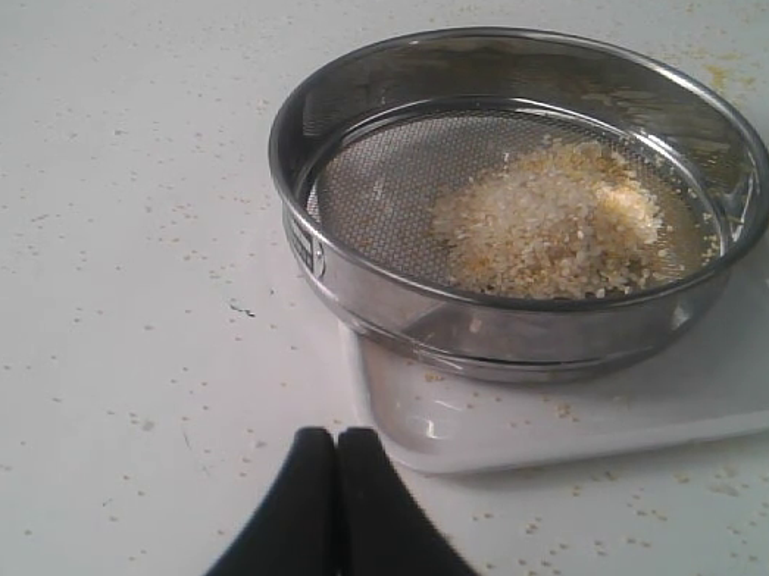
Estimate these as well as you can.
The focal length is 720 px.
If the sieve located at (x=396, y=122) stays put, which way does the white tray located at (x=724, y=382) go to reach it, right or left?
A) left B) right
A) left
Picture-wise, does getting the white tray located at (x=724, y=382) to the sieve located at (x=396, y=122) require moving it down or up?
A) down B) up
B) up
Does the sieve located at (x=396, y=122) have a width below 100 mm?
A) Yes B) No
B) No
